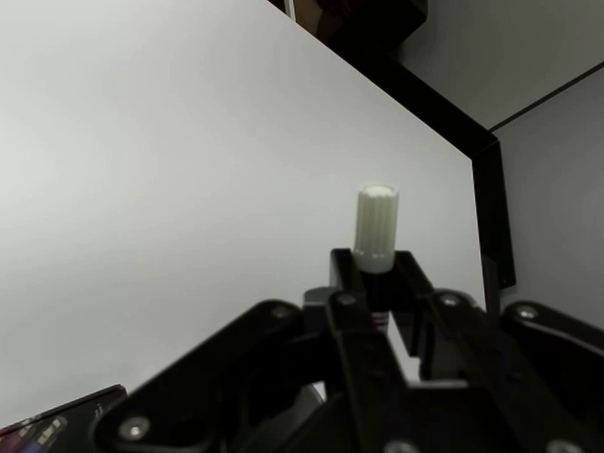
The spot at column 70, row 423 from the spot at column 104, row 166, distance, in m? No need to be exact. 0.22
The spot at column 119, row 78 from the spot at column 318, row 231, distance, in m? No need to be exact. 0.27
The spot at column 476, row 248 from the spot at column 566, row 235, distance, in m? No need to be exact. 0.35
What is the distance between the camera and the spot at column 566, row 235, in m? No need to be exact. 0.99
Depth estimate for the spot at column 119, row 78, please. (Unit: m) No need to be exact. 0.46
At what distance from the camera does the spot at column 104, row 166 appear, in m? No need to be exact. 0.41
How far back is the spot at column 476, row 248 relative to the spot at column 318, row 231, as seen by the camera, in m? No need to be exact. 0.22
